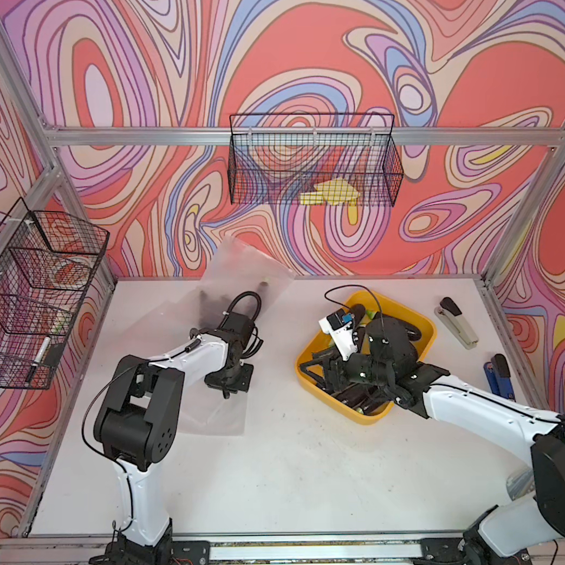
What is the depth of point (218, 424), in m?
0.926
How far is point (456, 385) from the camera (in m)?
0.597
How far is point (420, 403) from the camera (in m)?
0.624
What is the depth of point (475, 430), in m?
0.557
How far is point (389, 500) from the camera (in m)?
0.831
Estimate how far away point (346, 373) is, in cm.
74.5
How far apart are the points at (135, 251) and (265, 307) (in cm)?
42.8
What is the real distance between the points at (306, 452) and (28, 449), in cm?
60.8
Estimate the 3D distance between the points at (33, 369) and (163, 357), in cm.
31.5
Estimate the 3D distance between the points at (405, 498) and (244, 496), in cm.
33.8
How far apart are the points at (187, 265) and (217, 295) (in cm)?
14.9
